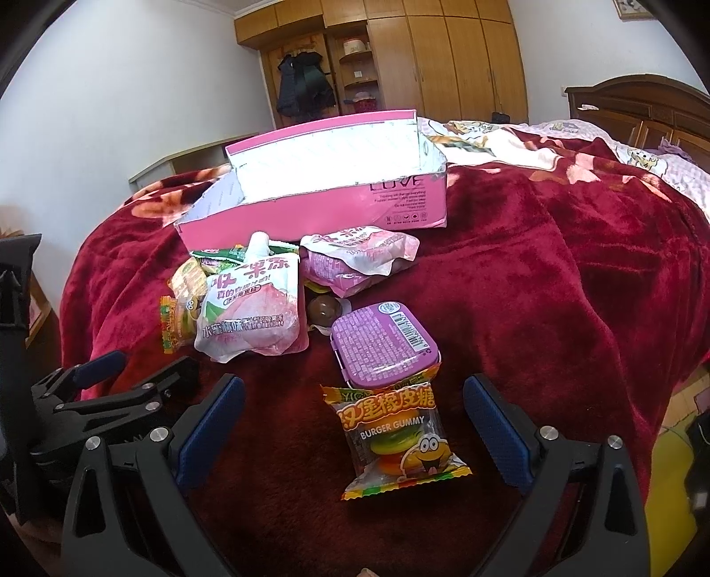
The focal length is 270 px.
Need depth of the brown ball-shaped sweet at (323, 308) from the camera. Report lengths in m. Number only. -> 0.179
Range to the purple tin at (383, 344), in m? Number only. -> 0.134
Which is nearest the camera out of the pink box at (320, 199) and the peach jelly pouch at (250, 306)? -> peach jelly pouch
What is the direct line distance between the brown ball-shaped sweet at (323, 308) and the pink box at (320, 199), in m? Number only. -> 0.094
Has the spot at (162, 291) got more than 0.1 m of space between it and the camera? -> yep
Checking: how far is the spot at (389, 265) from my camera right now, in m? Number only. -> 0.169
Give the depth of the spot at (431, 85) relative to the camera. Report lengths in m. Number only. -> 2.074
